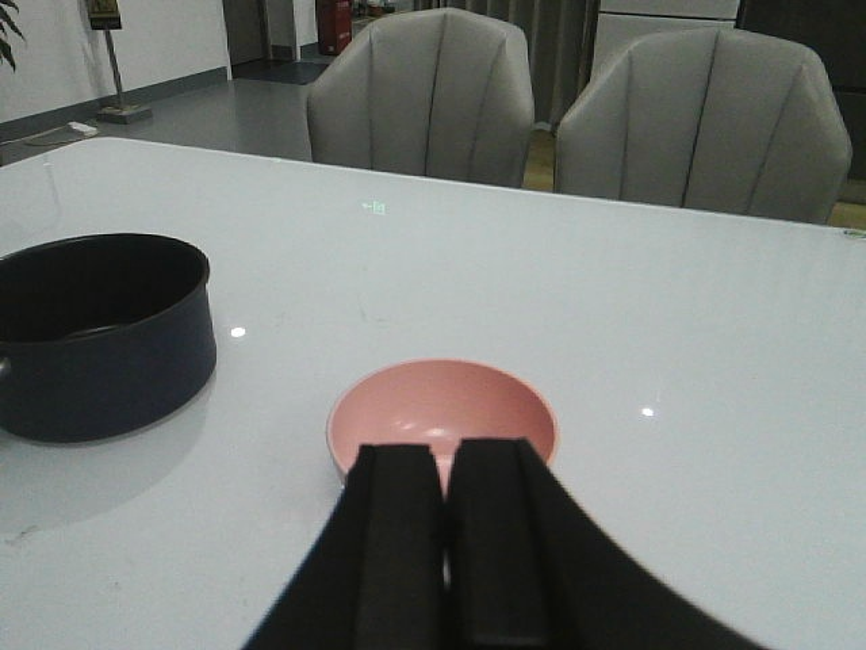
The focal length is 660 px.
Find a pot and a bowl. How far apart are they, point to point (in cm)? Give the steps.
Pot: pixel (110, 345), depth ≈ 41.9 cm
Bowl: pixel (437, 402), depth ≈ 44.1 cm
Gap across the image ≈ 20.8 cm
Depth gap = 44.1 − 41.9 = 2.2 cm
Straight-line distance = √(gap across the image² + depth gap²) = √(20.8² + 2.2²) = 20.9 cm
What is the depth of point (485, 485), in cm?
10.6
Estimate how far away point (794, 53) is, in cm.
112.6
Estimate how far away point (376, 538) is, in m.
0.096
